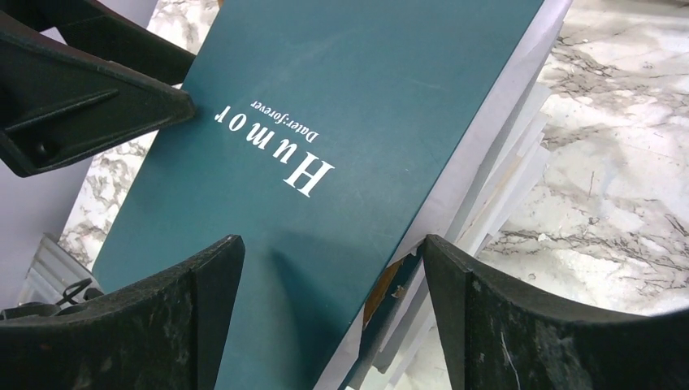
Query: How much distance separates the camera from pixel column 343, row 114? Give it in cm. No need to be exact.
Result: 16 centimeters.
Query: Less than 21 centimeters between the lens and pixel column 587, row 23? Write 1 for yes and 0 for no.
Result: 0
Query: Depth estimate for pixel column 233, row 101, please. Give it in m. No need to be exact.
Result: 0.19 meters.
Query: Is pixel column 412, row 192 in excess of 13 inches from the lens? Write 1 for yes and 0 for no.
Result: 0
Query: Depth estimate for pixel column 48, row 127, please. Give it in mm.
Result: 170 millimeters.
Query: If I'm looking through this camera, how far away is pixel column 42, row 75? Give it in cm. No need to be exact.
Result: 16 centimeters.
